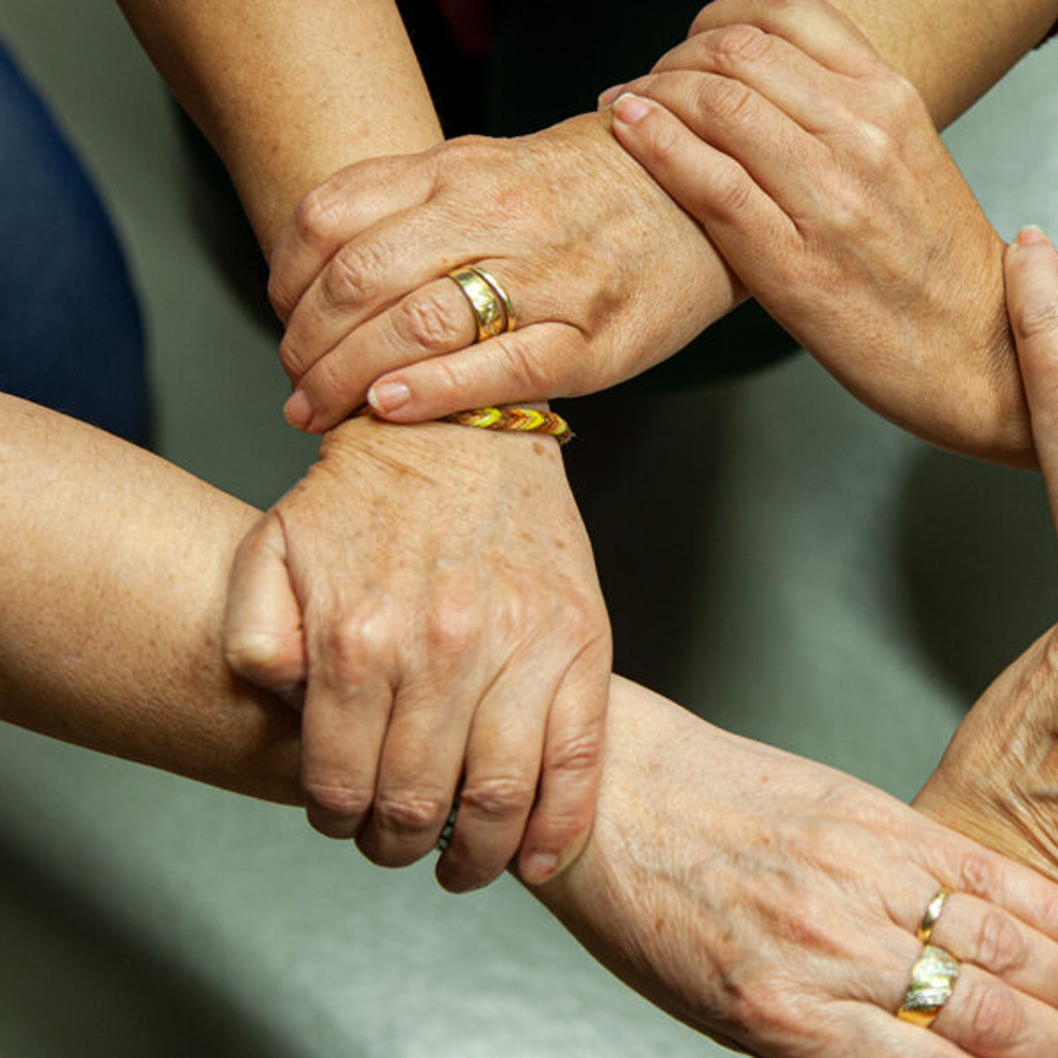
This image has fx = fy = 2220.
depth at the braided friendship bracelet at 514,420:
595 mm
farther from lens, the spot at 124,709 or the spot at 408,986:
the spot at 408,986
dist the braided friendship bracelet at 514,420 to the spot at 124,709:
124 mm
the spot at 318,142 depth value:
624 mm
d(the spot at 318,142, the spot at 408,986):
269 mm
